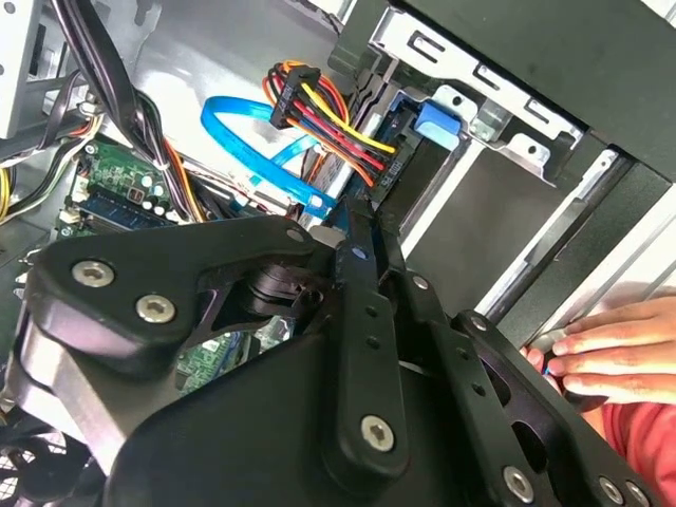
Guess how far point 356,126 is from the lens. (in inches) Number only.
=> 8
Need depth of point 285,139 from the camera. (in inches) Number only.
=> 12
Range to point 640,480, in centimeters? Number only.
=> 8
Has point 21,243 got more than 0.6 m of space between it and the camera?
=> no
